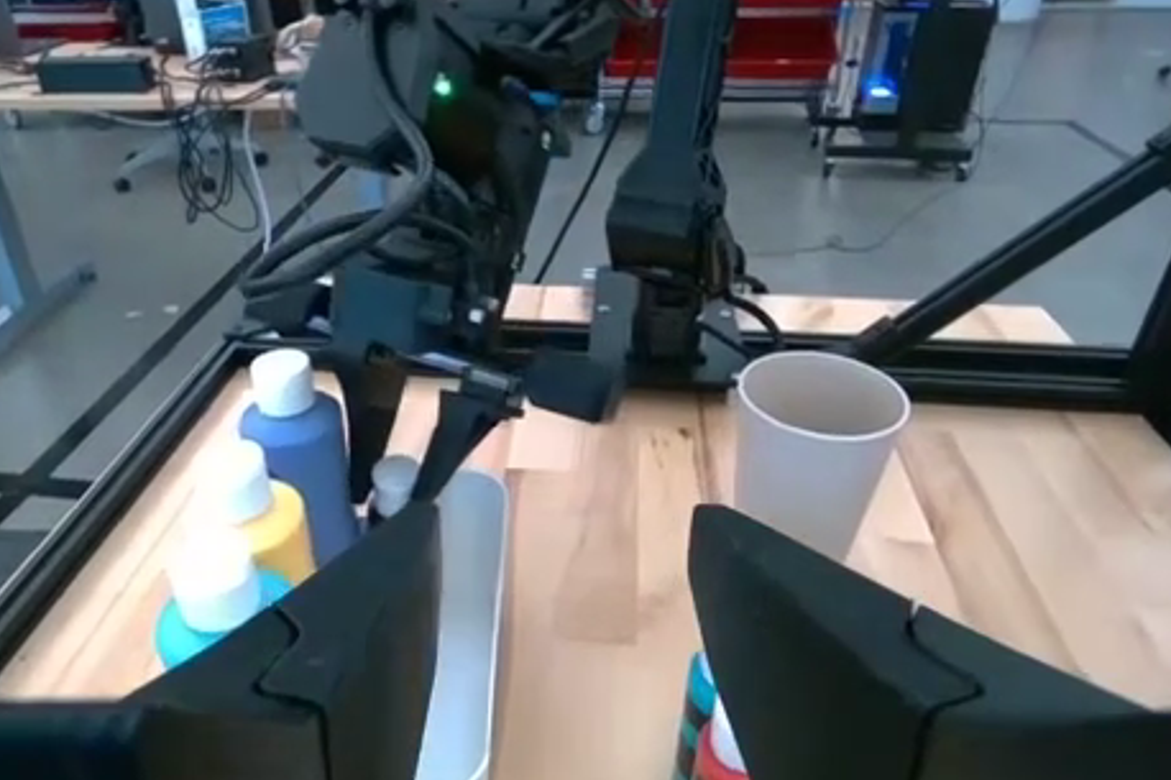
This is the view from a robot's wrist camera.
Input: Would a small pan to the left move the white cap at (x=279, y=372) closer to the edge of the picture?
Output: no
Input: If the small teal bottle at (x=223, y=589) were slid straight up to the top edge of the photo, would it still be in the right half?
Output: no
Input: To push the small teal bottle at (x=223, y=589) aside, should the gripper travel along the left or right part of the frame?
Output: left
